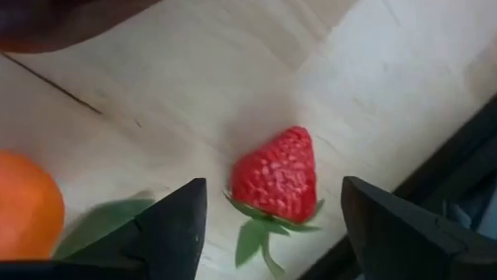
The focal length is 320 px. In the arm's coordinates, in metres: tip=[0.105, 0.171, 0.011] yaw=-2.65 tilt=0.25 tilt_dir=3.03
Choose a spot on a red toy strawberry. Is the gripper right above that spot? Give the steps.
Red toy strawberry: at (274, 175)
Where the gripper would land: (282, 194)
Gap right in the picture: about -0.003 m
Gap up in the picture: about 0.007 m
Picture right, in the arm's axes = (cos(yaw), sin(yaw)) = (cos(-2.65), sin(-2.65)) = (-0.882, -0.472)
Picture up, in the arm's axes = (-sin(yaw), cos(yaw)) = (0.472, -0.882)
Move = gap right * picture right + gap up * picture up = -0.003 * (-0.882, -0.472) + 0.007 * (0.472, -0.882) = (0.006, -0.005) m
New position = tip + move = (0.105, 0.171) + (0.006, -0.005) = (0.111, 0.166) m
Distance to move = sqrt(0.006^2 + (-0.005)^2) = 0.008 m
Lined up (within 0.02 m)? 0.008 < 0.02, so yes
